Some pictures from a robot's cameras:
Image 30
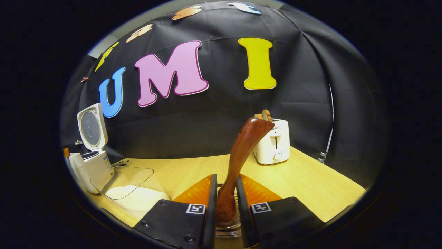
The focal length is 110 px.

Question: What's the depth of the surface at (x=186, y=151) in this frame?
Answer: The range from the camera to the surface at (x=186, y=151) is 21.3 inches.

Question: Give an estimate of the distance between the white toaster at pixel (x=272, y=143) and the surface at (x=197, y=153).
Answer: The actual distance between the white toaster at pixel (x=272, y=143) and the surface at (x=197, y=153) is close to 14.8 inches.

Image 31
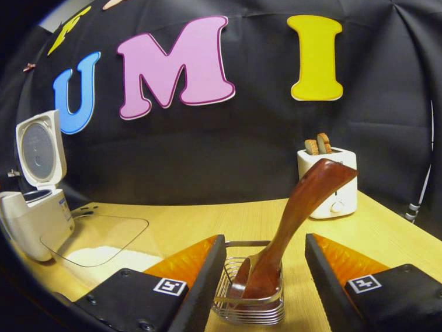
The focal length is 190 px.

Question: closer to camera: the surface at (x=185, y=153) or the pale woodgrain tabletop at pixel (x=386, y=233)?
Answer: Comparing the surface at (x=185, y=153) and the pale woodgrain tabletop at pixel (x=386, y=233), the smaller distance from the camera belongs to the pale woodgrain tabletop at pixel (x=386, y=233).

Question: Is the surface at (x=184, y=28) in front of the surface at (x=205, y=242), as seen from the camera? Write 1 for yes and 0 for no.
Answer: 0

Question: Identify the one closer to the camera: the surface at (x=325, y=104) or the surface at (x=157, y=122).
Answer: In the comparison between the surface at (x=325, y=104) and the surface at (x=157, y=122), the closer to the camera is the surface at (x=325, y=104).

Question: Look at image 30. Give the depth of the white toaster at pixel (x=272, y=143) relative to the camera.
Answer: The range from the camera to the white toaster at pixel (x=272, y=143) is 13.0 inches.

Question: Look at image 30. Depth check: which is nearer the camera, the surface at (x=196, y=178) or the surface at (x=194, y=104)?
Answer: Between the surface at (x=196, y=178) and the surface at (x=194, y=104), the lens is nearest to the surface at (x=196, y=178).

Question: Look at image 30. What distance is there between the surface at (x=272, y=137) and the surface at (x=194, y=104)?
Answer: Straight-line distance, the surface at (x=272, y=137) to the surface at (x=194, y=104): 13.6 inches.

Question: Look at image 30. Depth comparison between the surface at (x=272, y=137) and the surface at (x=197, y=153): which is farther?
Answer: Checking the surface at (x=272, y=137) against the surface at (x=197, y=153), the farther from the camera turns out to be the surface at (x=197, y=153).

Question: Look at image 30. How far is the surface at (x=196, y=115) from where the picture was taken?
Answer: The camera is separated from the surface at (x=196, y=115) by 19.0 inches.

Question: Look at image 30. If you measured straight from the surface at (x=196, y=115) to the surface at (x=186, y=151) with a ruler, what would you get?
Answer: The distance of the surface at (x=196, y=115) from the surface at (x=186, y=151) is about 8.8 inches.

